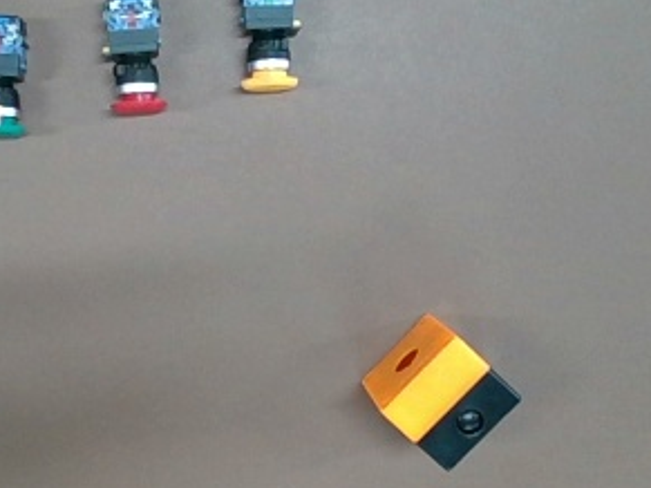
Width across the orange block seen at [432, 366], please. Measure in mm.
71 mm
